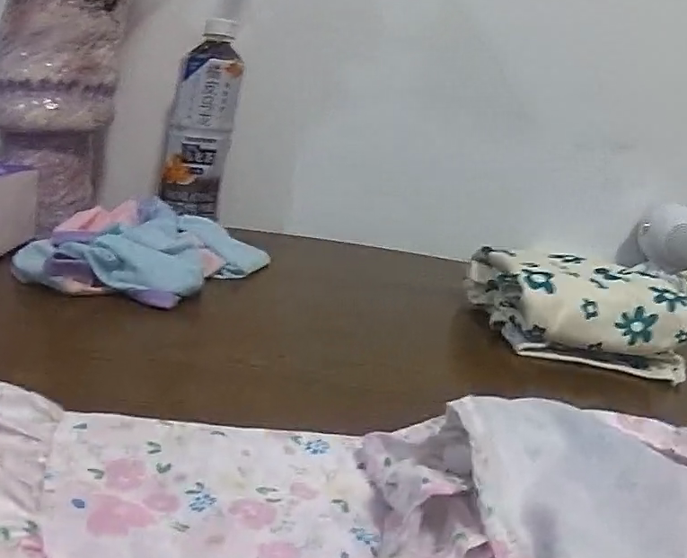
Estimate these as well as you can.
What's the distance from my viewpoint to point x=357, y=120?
27.9 inches.
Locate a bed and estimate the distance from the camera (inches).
There isn't a bed in this view.
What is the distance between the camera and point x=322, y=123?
27.8 inches.
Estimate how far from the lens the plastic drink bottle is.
24.6 inches.
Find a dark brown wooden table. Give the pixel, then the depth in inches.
x=347, y=339, 16.9 inches
